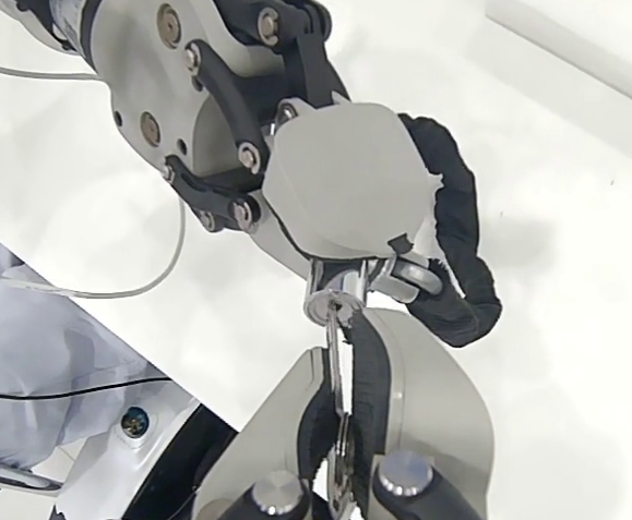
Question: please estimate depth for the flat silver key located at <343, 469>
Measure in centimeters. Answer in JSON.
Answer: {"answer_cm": 11.3}

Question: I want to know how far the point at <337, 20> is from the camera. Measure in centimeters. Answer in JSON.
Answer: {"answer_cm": 43.8}

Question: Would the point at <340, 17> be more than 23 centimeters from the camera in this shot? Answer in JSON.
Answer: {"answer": true}

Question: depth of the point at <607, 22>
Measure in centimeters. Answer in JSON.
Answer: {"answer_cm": 33.5}

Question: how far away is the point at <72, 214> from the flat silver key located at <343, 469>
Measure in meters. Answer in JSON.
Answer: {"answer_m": 0.479}

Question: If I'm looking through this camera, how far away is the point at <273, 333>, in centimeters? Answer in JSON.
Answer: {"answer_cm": 45.2}

